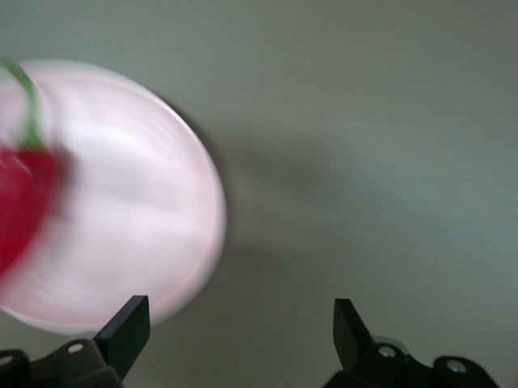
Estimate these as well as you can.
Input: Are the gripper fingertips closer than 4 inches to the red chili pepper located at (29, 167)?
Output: no
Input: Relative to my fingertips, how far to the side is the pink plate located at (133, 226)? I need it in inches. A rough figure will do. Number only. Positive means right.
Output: -4
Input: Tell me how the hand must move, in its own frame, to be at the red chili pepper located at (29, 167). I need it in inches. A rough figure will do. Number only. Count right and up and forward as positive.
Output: -6, 3, 2
